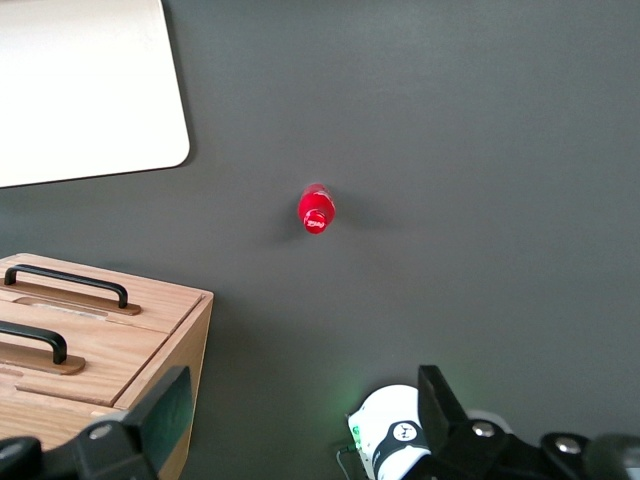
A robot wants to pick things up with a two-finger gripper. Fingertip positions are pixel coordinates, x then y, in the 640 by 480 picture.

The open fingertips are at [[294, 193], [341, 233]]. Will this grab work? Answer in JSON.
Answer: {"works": true}

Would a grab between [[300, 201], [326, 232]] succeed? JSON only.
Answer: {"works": true}

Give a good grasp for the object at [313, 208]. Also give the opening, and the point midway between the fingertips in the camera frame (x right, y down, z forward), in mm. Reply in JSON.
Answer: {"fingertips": [[292, 212], [338, 212]], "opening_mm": 61, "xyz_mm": [-12, -37, 513]}

